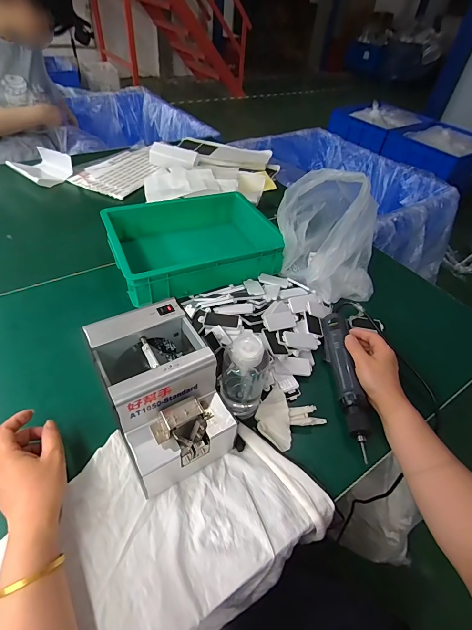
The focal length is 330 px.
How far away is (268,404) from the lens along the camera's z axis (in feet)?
1.600

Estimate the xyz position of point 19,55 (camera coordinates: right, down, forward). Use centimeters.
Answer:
(-68.2, -81.5, 104.4)

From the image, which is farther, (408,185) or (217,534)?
(408,185)

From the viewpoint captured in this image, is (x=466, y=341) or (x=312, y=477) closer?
(x=312, y=477)

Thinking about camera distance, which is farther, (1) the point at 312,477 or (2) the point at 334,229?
(2) the point at 334,229

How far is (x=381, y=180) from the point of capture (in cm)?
127.6

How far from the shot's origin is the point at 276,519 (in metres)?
0.405

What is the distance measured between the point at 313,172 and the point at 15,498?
0.653 meters

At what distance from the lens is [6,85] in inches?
40.06

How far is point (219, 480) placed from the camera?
43.1 cm

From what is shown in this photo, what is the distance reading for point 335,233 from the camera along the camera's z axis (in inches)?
24.17

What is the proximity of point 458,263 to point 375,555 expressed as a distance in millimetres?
1706

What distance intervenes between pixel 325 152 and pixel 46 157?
107.5 cm

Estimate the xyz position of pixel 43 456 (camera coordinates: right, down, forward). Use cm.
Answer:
(-21.7, 15.9, 37.4)

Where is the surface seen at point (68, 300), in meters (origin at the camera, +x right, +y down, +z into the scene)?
(-0.308, -0.027, 0.610)

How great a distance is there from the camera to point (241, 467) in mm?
443

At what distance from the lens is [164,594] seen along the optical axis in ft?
1.141

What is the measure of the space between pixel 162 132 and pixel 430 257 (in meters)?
1.253

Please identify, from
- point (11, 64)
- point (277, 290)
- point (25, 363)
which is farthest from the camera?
point (11, 64)

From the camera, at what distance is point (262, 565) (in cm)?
37.4

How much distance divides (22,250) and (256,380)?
0.584 m

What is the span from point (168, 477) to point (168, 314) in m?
0.206

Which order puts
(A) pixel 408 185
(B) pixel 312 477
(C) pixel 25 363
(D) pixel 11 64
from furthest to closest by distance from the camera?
(A) pixel 408 185 → (D) pixel 11 64 → (C) pixel 25 363 → (B) pixel 312 477
